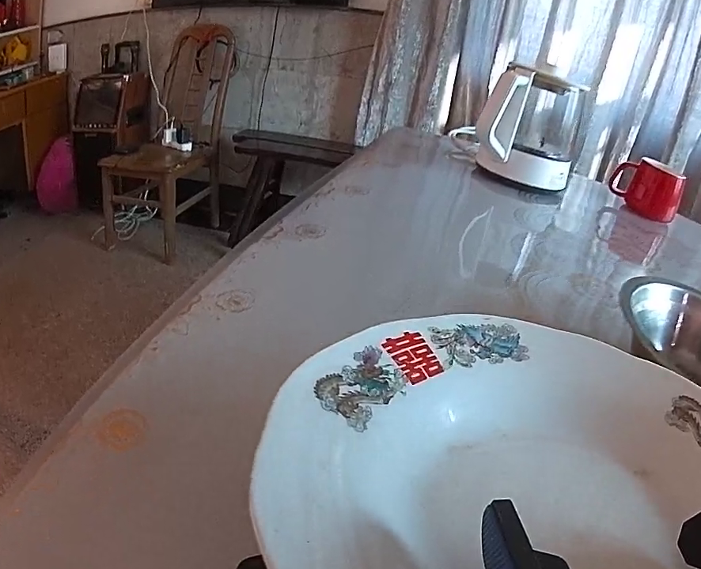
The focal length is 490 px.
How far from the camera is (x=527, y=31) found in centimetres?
151.9

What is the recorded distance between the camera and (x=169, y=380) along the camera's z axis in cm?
23.5

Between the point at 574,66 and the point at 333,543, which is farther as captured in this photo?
the point at 574,66

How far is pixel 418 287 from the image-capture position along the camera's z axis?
0.342 meters

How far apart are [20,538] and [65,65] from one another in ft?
9.309

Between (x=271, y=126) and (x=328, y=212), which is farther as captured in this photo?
(x=271, y=126)

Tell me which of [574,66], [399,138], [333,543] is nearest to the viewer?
[333,543]

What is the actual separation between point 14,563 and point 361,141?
1913 millimetres

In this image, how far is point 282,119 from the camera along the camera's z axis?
2049mm

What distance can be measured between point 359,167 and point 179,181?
5.607ft

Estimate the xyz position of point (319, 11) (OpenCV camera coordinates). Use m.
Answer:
(-0.154, -1.148, 1.791)

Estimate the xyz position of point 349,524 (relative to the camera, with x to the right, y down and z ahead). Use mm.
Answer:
(-1, 58, 108)

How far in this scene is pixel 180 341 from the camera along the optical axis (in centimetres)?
26.2

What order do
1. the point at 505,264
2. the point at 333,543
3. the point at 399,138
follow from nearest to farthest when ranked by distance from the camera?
the point at 333,543, the point at 505,264, the point at 399,138

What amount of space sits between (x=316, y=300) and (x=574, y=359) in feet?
0.564

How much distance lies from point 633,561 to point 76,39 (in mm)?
2941

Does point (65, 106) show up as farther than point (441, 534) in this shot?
Yes

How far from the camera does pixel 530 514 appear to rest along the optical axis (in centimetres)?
13.9

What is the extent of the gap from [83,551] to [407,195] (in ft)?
1.440

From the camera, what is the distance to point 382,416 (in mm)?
149

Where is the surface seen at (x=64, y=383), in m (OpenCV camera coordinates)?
(-0.863, 0.249, 1.252)

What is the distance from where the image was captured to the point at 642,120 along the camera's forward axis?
4.915 feet

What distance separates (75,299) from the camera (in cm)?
161.6
